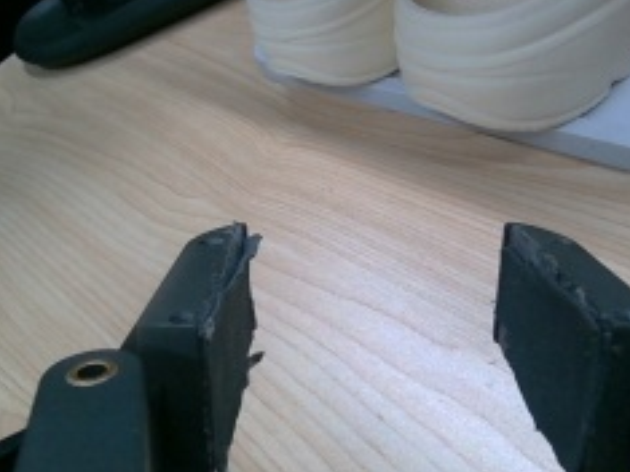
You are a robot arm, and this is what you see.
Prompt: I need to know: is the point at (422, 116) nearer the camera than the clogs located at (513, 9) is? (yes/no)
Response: no

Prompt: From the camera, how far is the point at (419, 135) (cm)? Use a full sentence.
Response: The point at (419, 135) lies at roughly 26.6 centimeters from the camera.

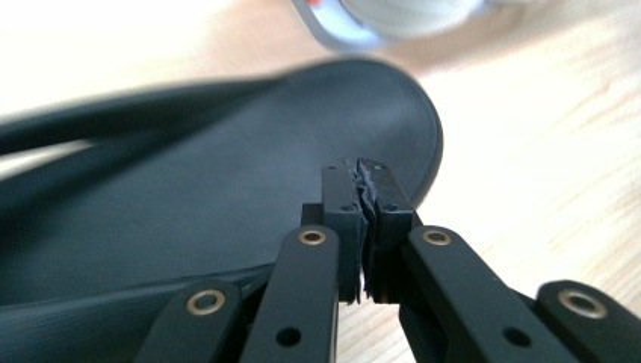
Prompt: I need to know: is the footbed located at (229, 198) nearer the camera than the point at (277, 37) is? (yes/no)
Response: yes

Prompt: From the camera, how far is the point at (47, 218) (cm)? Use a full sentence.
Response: The point at (47, 218) lies at roughly 11.1 centimeters from the camera.

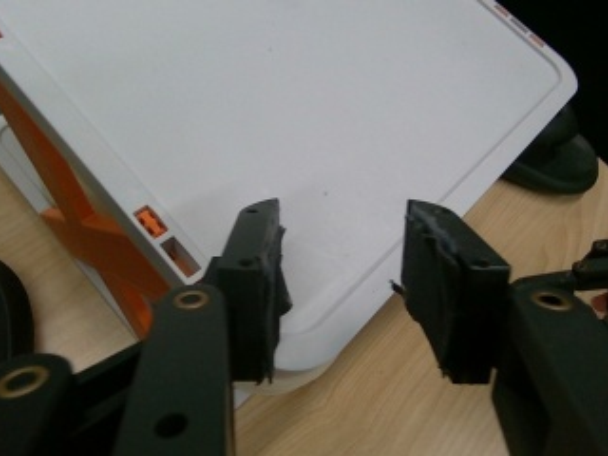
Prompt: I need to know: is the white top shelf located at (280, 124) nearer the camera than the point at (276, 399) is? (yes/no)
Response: yes

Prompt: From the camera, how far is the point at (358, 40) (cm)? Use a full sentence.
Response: The point at (358, 40) lies at roughly 18.7 centimeters from the camera.

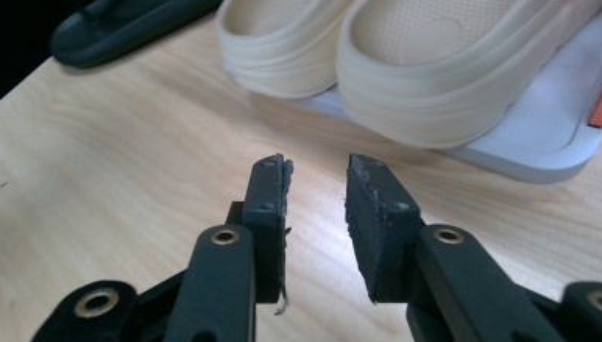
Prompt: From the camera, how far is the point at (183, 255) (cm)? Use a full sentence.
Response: The point at (183, 255) lies at roughly 19.9 centimeters from the camera.

